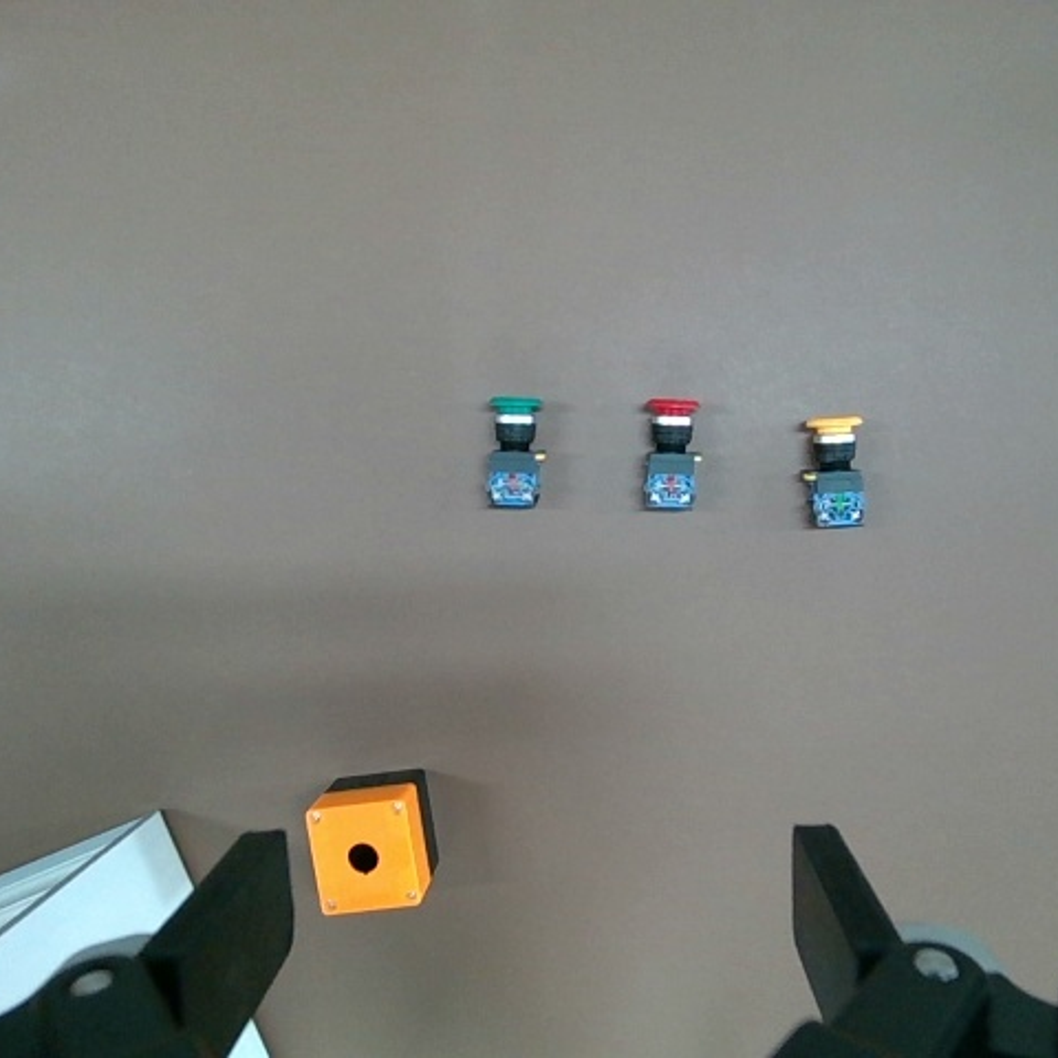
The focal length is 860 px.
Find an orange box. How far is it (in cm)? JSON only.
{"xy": [369, 825], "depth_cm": 59.1}
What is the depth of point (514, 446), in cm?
61.2
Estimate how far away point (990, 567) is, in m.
0.625
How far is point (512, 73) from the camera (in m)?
0.609
